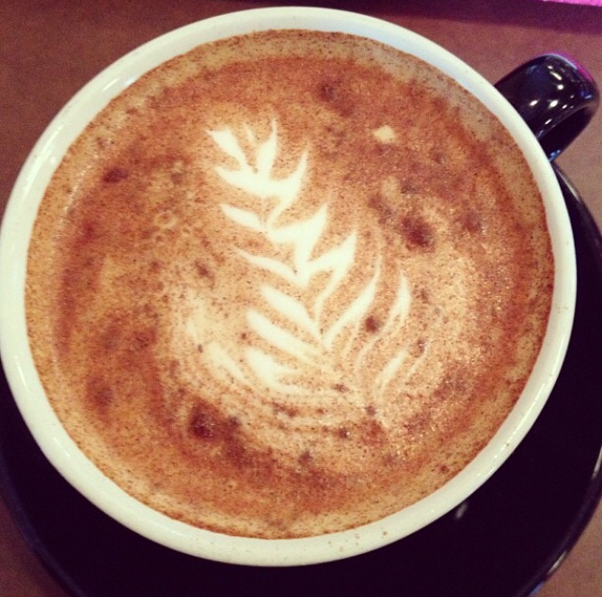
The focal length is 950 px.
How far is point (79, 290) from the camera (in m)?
0.19
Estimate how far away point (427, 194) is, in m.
0.19
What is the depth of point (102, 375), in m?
0.18
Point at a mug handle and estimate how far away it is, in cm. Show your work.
Location: (552, 99)
Opposite edges: (527, 62), (577, 135)
Size in pixels = √((577 - 527)² + (135 - 62)²) = 88 px
True size ≈ 1.8 cm
Depth = focal length × true size / size in pixels = 950 × 1.8 / 88 = 19.4 cm
